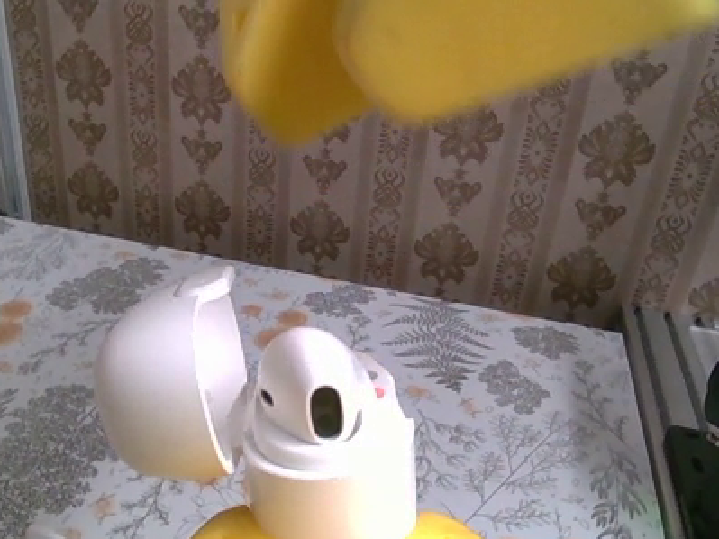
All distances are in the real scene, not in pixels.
pixel (638, 155) distance from pixel (584, 511) = 14.2 inches
true distance pixel (245, 415) to pixel (534, 374) = 21.8 inches
front-most of pixel (638, 155), pixel (584, 511) = pixel (584, 511)
est. distance pixel (703, 309) to pixel (418, 307) = 11.5 inches
